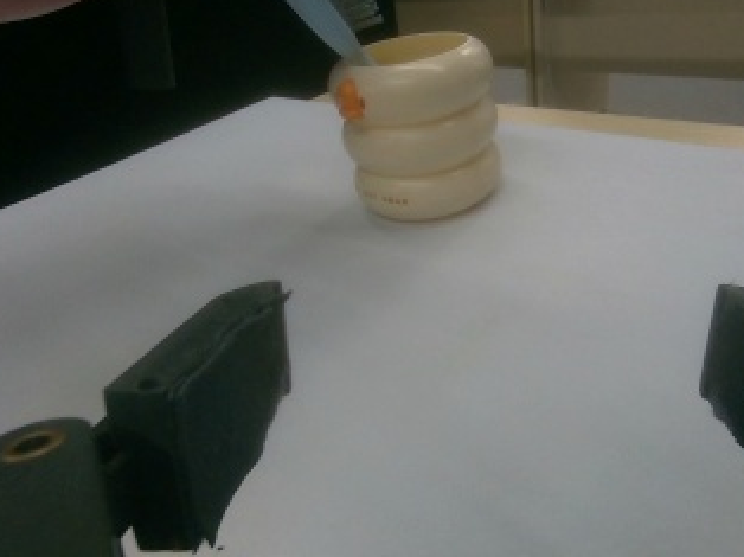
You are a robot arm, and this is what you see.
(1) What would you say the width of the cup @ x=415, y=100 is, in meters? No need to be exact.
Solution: Probably around 0.10 meters.
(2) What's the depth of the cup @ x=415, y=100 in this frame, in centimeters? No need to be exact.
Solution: 29 centimeters from the camera.
